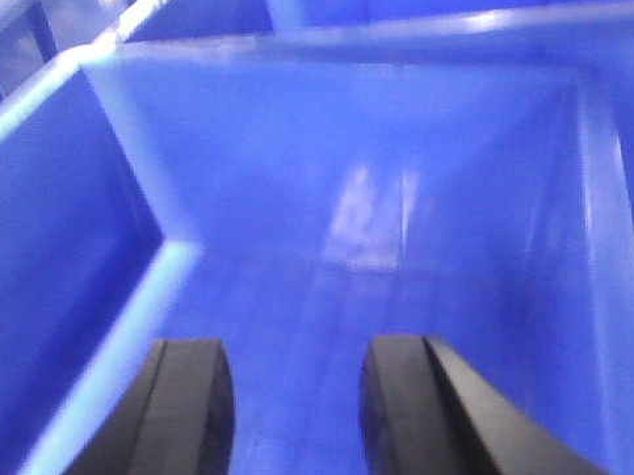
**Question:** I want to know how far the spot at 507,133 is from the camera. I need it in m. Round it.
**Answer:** 0.40

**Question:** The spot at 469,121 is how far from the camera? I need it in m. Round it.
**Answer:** 0.41

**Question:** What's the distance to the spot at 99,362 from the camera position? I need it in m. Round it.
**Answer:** 0.46

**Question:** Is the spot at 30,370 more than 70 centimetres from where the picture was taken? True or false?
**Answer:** False

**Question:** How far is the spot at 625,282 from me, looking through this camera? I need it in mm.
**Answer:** 262

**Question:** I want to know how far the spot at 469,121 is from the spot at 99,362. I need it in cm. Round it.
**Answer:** 30

